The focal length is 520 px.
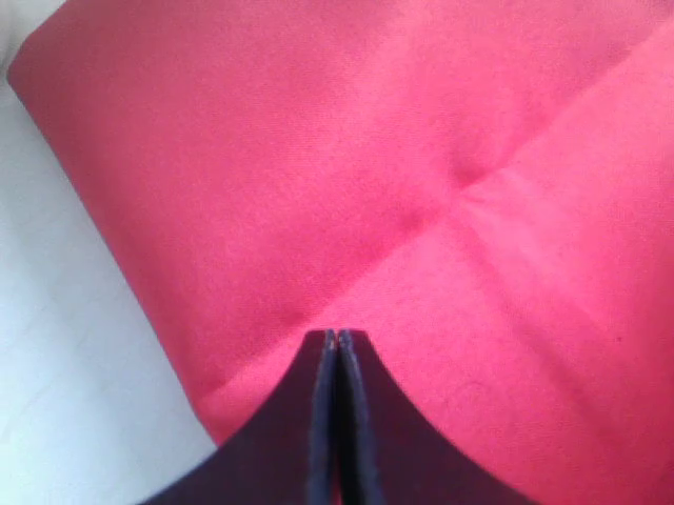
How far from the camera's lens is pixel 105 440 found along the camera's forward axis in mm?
145

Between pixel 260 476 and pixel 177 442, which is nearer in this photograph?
pixel 260 476

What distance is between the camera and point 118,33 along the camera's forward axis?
151mm

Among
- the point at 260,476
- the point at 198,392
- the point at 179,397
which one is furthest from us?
the point at 179,397

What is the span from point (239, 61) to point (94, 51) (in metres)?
0.041

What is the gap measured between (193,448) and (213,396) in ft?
0.089

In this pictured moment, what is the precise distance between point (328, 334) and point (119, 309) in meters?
0.078

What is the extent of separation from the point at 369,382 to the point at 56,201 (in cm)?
13.2

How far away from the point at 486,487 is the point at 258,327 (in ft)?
0.262

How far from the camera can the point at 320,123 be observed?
149 mm

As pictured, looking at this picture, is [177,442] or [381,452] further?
[177,442]

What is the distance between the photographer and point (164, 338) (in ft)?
0.441

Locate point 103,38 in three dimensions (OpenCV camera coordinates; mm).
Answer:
(-66, -55, 150)

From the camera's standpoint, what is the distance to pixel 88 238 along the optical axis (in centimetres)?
16.8

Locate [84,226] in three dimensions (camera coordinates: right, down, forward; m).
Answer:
(-0.081, -0.001, 0.169)

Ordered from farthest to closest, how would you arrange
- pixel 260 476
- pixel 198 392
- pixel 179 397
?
pixel 179 397 → pixel 198 392 → pixel 260 476

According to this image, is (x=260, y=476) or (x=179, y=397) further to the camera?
(x=179, y=397)

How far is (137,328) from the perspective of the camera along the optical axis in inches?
6.17

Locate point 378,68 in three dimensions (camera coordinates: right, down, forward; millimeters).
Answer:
(13, -49, 158)

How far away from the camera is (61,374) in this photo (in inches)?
5.96

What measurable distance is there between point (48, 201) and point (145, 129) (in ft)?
0.185

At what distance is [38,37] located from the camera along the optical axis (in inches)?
6.04

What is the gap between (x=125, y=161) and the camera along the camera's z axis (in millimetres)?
139
